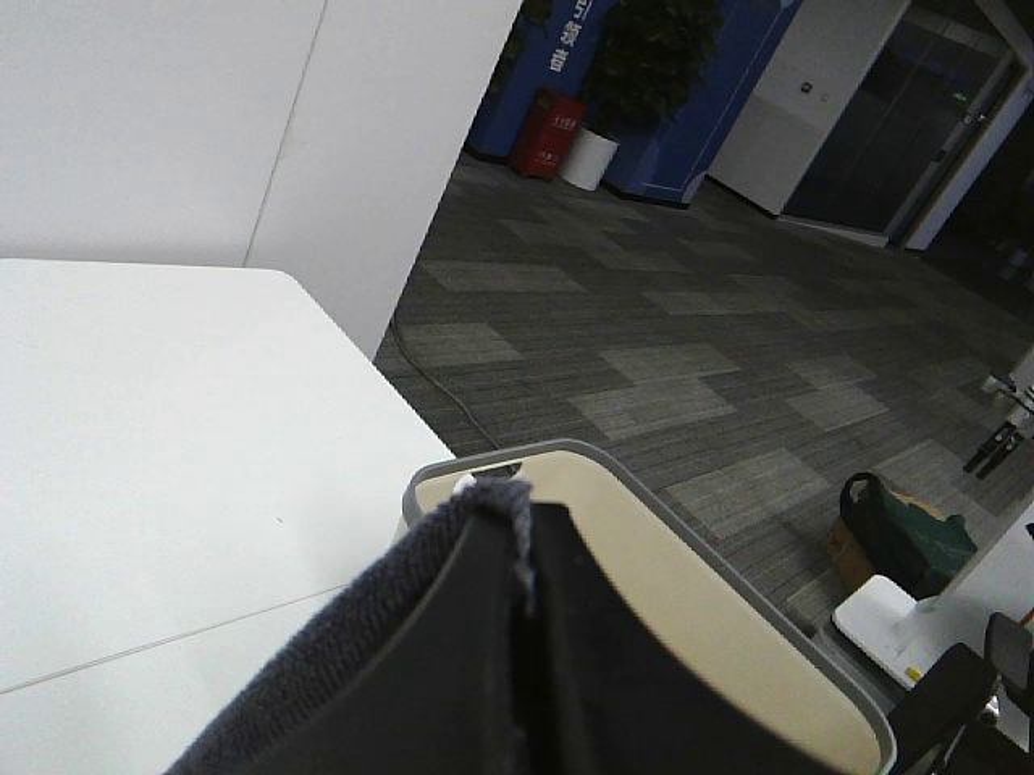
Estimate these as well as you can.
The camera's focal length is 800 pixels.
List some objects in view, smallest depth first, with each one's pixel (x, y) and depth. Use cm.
beige plastic bin: [687, 596], 71.4 cm
dark green bag: [921, 552], 236.0 cm
green potted plant: [650, 57], 541.4 cm
red box: [553, 120], 545.4 cm
white plant pot: [590, 154], 583.7 cm

